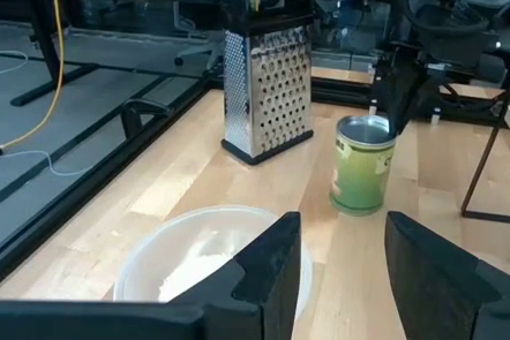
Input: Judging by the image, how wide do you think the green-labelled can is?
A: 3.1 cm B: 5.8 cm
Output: B: 5.8 cm
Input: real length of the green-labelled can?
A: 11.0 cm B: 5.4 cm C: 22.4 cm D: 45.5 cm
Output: A: 11.0 cm
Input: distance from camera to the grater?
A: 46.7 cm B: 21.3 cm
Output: A: 46.7 cm
